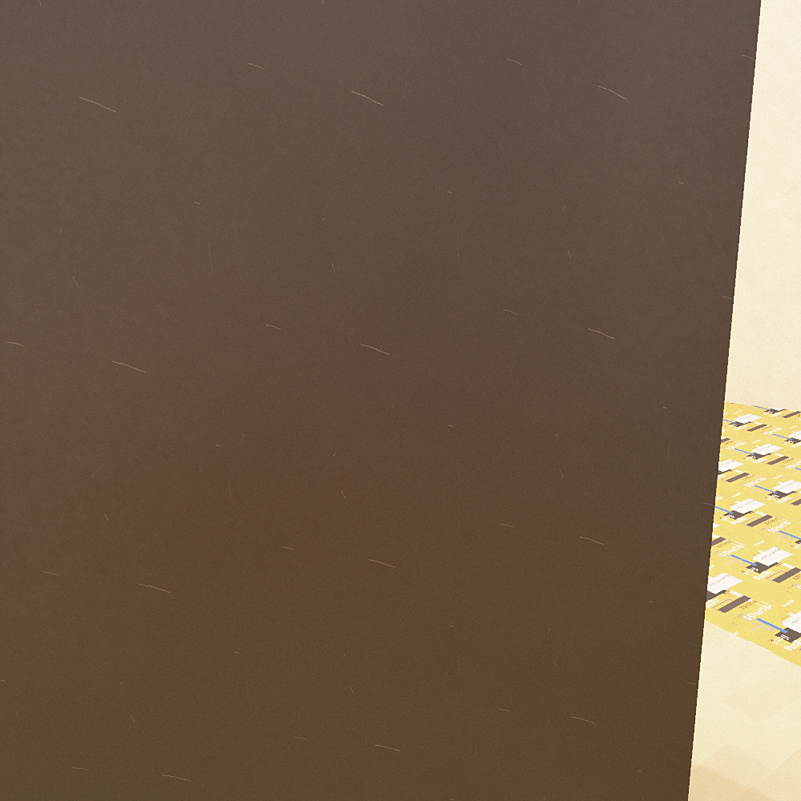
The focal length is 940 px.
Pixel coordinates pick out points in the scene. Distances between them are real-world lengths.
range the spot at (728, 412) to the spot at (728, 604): 49.4 inches
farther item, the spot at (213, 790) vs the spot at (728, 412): The spot at (728, 412)
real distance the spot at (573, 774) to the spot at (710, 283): 7.9 inches
